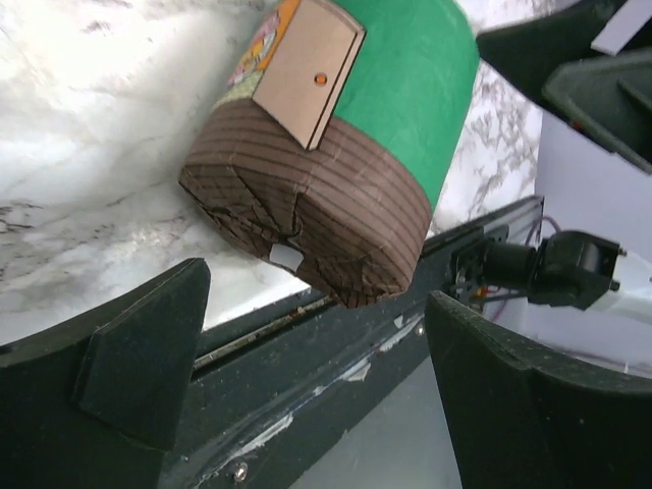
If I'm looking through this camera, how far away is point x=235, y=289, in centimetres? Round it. I'd estimate 23 centimetres.
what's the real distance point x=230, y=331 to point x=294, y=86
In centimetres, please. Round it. approx 15 centimetres
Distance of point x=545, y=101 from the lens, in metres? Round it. The depth is 0.29 metres.
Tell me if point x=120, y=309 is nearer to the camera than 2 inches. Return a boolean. False
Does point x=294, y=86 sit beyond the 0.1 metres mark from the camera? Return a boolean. True
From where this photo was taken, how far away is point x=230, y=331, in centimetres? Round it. Estimated at 24 centimetres.
